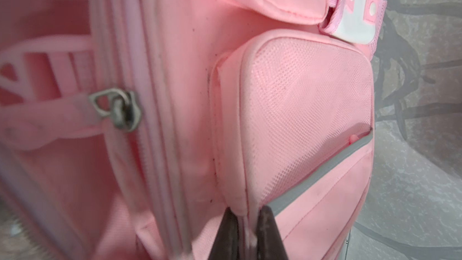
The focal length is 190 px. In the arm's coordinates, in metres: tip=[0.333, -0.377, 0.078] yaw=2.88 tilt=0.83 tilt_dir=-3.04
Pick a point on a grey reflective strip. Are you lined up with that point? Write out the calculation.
Grey reflective strip: pixel (295, 192)
Where the gripper would land if lowered straight down: (249, 215)
Gap right in the picture ≈ 0.032 m
Gap up in the picture ≈ 0.000 m
Picture right, in the arm's axes = (cos(yaw), sin(yaw)) = (cos(2.88), sin(2.88)) = (-0.966, 0.259)
Picture up, in the arm's axes = (-sin(yaw), cos(yaw)) = (-0.259, -0.966)
Move = gap right × picture right + gap up × picture up = 0.032 × (-0.966, 0.259) + 0.000 × (-0.259, -0.966) = (-0.031, 0.008) m
Target = tip + move = (0.333, -0.377) + (-0.031, 0.008) = (0.302, -0.369) m
Length of the move = √((-0.031)² + 0.008²) = 0.032 m
Lined up (within 0.02 m)? 0.032 ≥ 0.02, so no
